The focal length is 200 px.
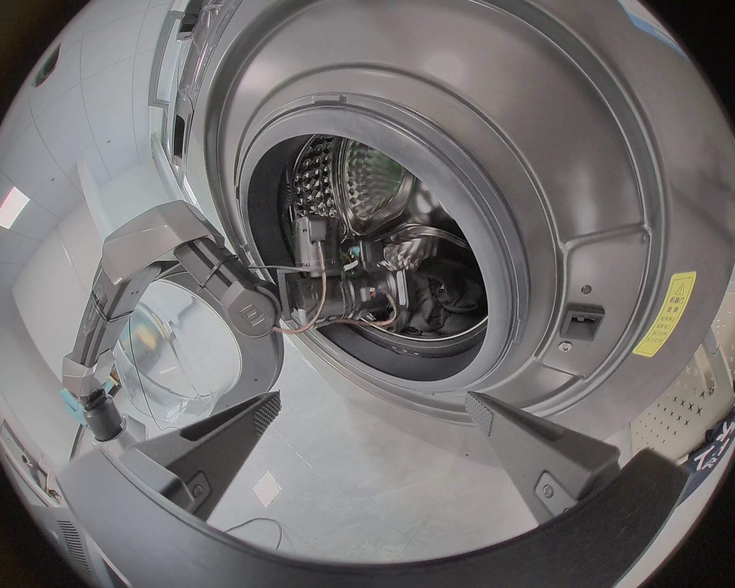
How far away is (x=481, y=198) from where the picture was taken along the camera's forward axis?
0.07m

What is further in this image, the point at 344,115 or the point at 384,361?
the point at 384,361

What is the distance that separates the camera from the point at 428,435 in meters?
0.34

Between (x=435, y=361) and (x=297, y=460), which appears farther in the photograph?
(x=297, y=460)

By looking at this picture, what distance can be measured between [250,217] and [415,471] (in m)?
0.59

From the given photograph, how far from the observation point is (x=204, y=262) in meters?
0.17

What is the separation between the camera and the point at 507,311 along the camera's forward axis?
0.10 m

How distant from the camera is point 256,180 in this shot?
161mm

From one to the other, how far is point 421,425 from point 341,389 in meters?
0.25

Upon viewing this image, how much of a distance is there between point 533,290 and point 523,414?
5.8 centimetres

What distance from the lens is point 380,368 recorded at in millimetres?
280

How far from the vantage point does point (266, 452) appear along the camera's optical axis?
0.50 metres

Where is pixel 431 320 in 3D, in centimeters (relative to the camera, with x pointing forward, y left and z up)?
(31.0, -10.2, -4.4)

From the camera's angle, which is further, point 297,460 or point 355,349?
point 297,460

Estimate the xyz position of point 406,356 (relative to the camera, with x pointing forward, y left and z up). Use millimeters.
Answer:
(282, -57, -92)

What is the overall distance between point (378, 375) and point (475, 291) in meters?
0.19

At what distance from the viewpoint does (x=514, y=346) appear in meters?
0.10

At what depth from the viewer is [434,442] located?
0.36 metres

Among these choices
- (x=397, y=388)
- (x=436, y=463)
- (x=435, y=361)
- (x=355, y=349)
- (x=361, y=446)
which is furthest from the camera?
(x=361, y=446)

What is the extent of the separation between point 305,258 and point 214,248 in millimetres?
99

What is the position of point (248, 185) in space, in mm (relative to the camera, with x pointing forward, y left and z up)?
(158, 115, 104)

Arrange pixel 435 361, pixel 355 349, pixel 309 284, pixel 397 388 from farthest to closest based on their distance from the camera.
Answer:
pixel 355 349 → pixel 397 388 → pixel 435 361 → pixel 309 284

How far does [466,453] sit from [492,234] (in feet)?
1.43
